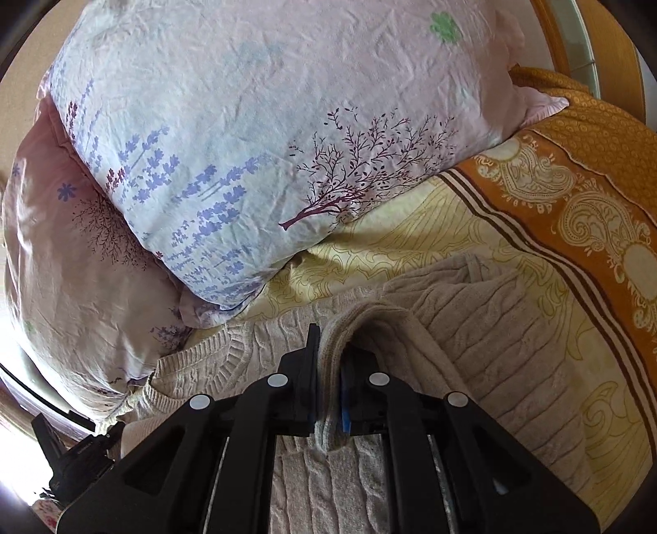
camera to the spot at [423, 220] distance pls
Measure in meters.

approximately 0.164 m

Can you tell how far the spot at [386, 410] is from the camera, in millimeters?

approximately 66 mm

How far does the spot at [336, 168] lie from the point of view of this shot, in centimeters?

approximately 14.8 cm

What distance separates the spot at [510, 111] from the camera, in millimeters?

approximately 142 mm

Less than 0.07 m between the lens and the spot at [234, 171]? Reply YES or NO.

NO

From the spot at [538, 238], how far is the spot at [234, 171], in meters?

approximately 0.187 m

